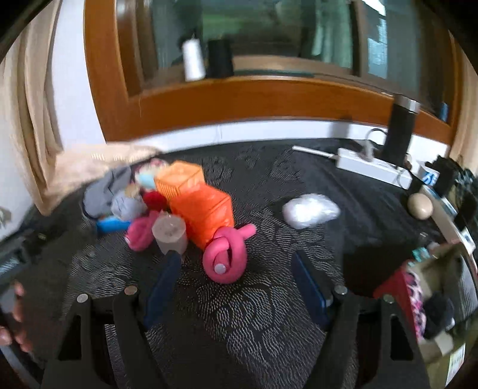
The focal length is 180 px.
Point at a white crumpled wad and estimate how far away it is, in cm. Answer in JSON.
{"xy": [310, 209], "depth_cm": 20.7}
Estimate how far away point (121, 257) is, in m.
0.208
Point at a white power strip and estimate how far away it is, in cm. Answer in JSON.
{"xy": [373, 167], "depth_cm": 28.9}
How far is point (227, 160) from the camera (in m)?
0.360
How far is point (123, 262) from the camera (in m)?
0.202
